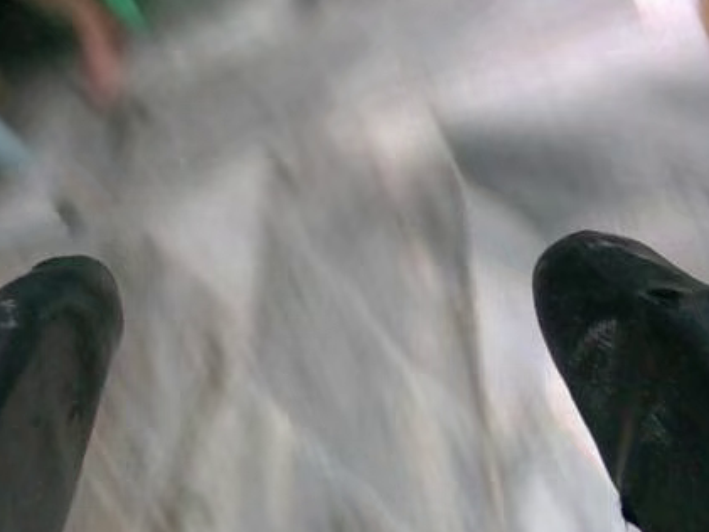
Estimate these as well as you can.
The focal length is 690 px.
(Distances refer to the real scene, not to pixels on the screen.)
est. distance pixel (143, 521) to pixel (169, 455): 9 centimetres
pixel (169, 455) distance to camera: 97 centimetres
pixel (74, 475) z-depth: 8 centimetres
